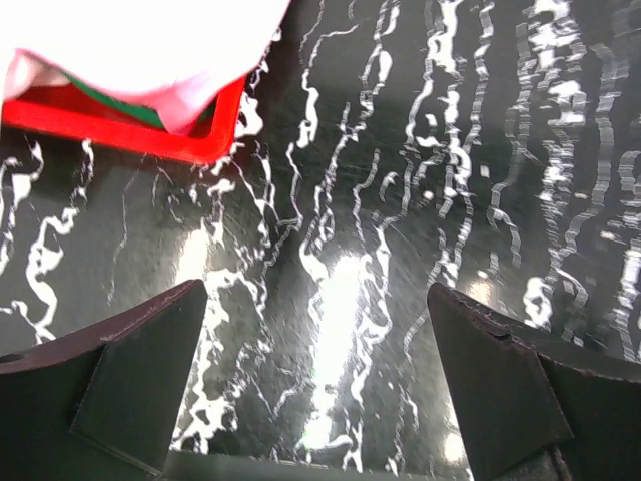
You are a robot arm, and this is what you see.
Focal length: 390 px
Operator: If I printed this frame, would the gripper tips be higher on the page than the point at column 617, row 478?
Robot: yes
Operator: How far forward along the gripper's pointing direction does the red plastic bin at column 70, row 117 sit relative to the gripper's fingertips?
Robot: 5.2 inches
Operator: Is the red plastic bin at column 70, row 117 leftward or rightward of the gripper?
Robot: left
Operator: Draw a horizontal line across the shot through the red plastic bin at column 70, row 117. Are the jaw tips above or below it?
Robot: below
